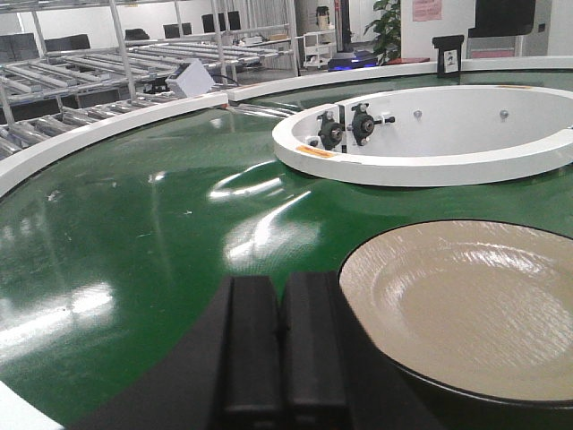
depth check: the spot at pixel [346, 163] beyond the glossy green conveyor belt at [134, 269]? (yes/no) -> Yes.
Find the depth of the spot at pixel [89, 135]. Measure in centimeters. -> Approximately 108.2 cm.
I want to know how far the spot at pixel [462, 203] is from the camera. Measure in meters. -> Approximately 0.545 m.
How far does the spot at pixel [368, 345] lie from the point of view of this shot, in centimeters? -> Approximately 9.1 cm.
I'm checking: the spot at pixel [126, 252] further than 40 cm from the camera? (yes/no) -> Yes.
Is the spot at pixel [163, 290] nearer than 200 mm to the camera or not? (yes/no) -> No.
